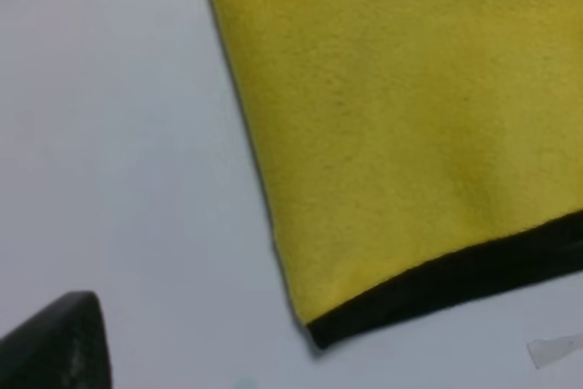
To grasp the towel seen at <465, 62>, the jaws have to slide right.
